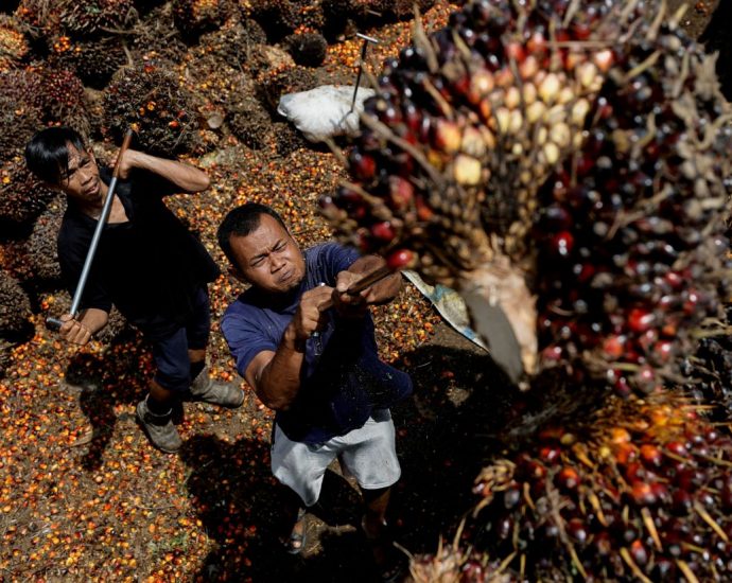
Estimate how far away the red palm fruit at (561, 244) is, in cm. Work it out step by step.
Edges: (564, 230), (564, 257)
Actual span ≈ 6.5 cm
Apparent span = 257 - 230 = 27 px
Focal length ≈ 560 px
Distance from the camera = focal length * actual span / apparent span = 560 * 6.5 / 27 = 134.8 cm
